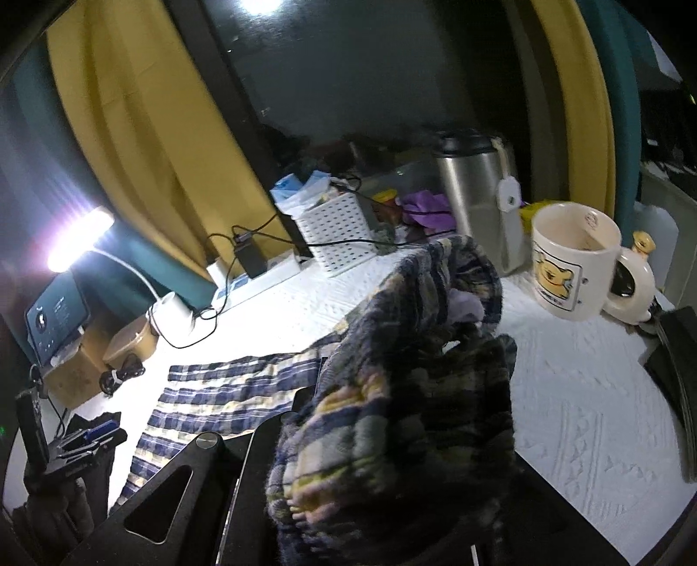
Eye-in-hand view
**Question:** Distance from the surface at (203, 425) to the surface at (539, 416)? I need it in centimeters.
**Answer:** about 33.3 cm

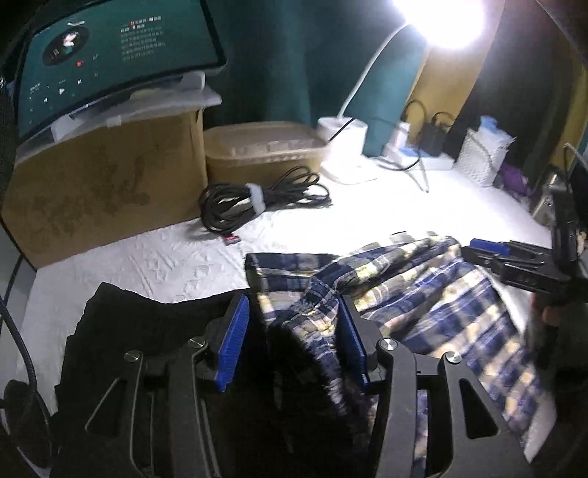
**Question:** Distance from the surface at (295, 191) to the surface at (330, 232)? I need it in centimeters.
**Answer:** about 6.5 cm

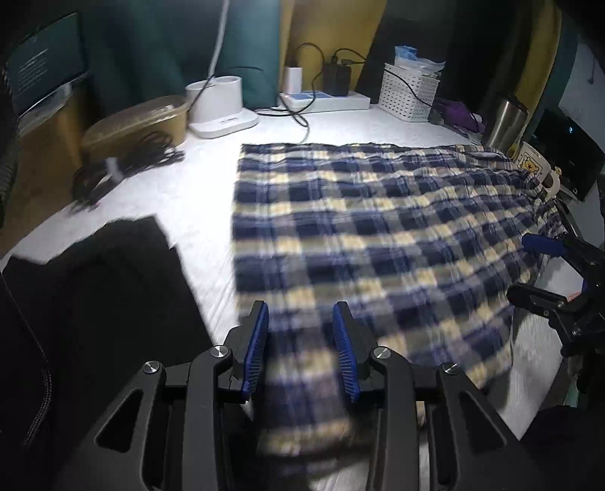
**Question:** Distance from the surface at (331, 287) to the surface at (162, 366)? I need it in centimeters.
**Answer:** about 11.2 cm

